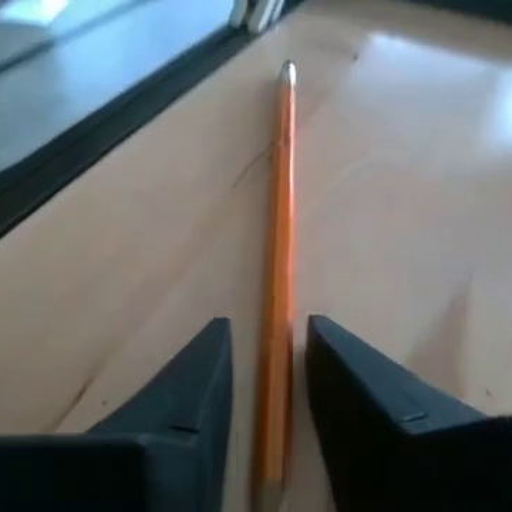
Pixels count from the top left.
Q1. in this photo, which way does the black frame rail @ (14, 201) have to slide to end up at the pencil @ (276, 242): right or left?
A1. Right.

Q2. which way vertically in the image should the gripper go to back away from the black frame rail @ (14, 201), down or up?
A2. Down.

